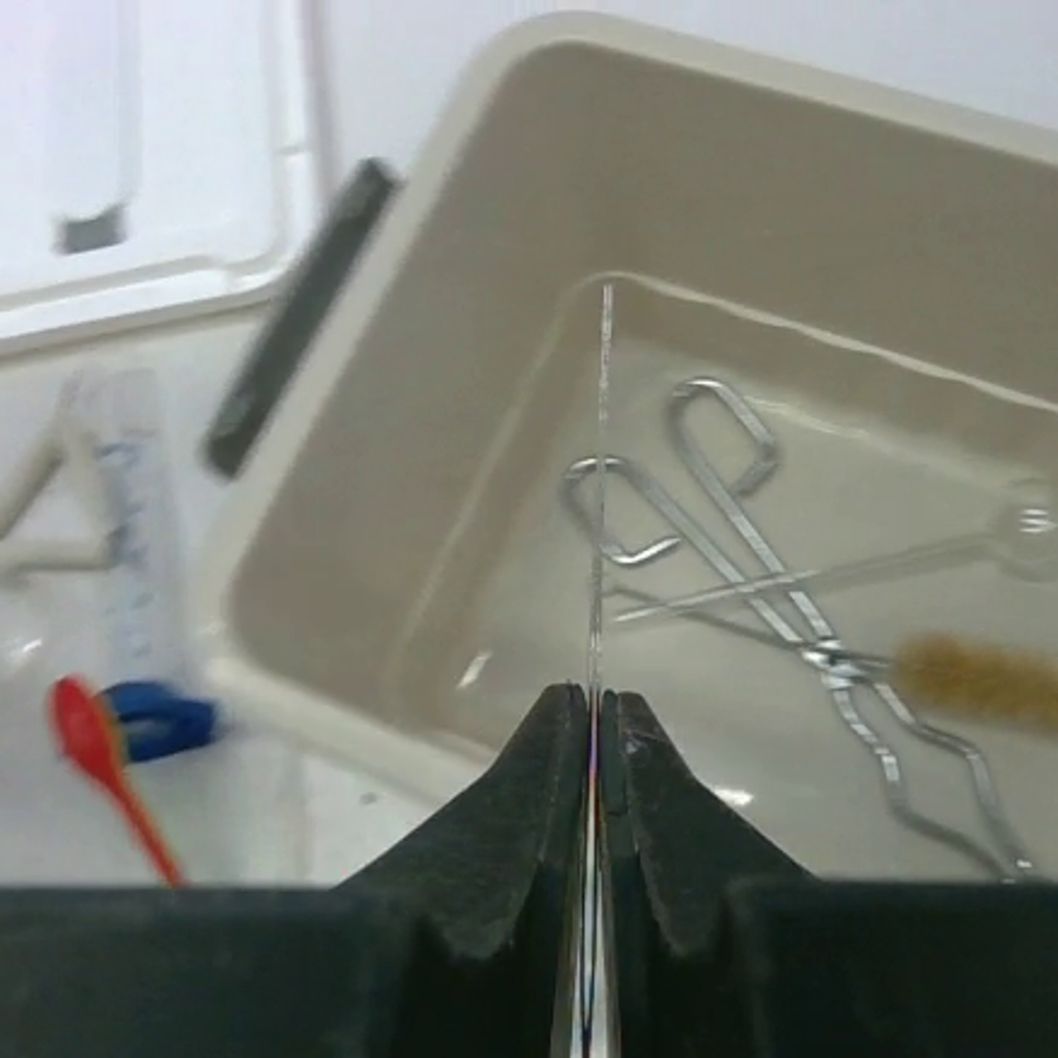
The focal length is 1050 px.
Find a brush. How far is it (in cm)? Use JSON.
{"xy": [1042, 689], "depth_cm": 36.2}
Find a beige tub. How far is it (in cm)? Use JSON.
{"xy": [1042, 170], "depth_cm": 26.7}
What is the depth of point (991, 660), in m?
0.365
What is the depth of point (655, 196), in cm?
34.0
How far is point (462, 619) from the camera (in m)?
0.386
